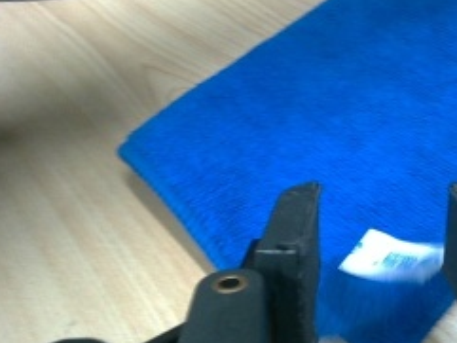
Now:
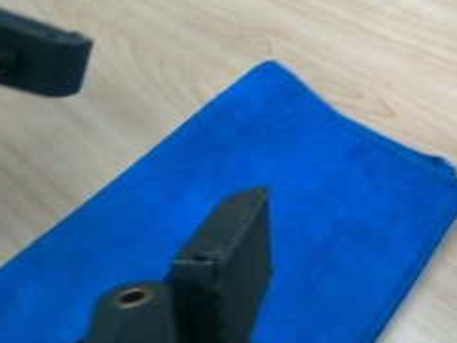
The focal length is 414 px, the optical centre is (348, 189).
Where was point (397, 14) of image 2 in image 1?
out of view
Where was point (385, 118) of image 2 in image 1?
out of view
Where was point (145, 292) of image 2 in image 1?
on the gripper
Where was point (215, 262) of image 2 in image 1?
on the gripper
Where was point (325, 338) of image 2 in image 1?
out of view
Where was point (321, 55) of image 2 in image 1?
out of view
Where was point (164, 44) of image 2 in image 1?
out of view
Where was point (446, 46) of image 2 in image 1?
out of view
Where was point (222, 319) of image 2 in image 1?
on the gripper
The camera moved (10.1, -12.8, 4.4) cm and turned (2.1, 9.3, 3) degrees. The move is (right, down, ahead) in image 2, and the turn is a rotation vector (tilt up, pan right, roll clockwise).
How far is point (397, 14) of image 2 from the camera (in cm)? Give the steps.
In image 1: out of view, so can't triangulate
Depth by eye ~ 30.8 cm
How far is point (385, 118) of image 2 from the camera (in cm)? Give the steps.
In image 1: out of view, so can't triangulate
Depth by eye ~ 24.7 cm
